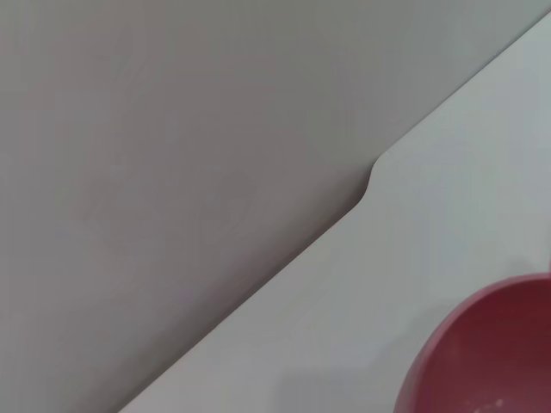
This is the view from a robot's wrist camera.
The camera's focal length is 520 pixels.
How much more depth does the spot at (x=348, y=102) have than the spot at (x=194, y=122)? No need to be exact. The spot at (x=348, y=102) is 10 centimeters farther back.
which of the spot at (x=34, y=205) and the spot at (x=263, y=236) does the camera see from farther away The spot at (x=263, y=236) is further.
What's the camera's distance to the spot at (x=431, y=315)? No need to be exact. Approximately 38 centimeters.
